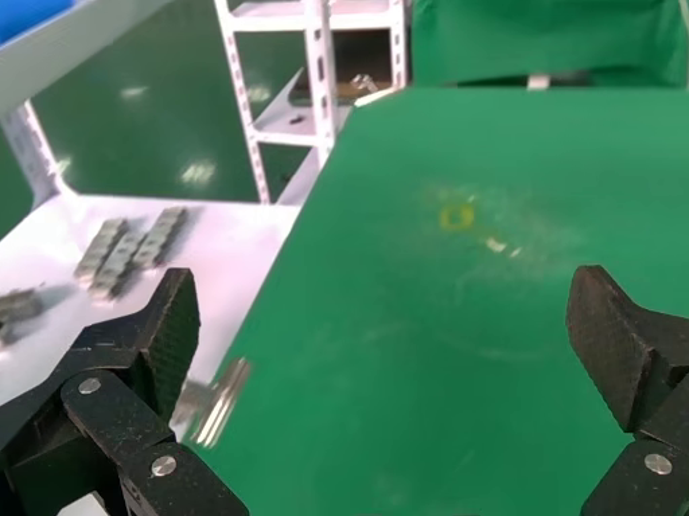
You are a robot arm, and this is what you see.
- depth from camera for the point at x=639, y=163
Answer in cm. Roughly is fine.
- Somewhere near 61 cm.
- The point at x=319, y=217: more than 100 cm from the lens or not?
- no
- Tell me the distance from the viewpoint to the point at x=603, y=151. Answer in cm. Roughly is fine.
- Its depth is about 63 cm.
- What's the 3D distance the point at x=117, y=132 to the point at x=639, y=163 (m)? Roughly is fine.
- Roughly 2.39 m.
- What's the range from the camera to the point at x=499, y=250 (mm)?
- 522 mm.
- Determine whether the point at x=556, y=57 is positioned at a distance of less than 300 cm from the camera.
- yes
